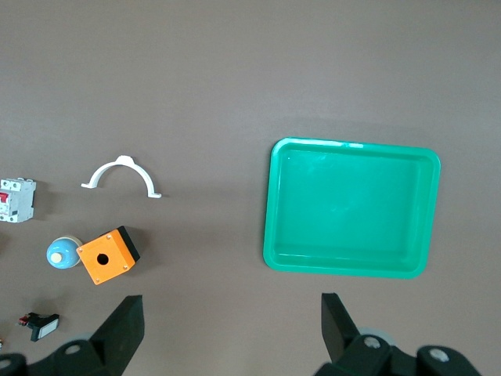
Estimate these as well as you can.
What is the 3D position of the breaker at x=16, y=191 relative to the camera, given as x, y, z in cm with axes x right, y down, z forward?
-43.2, 0.4, 55.1

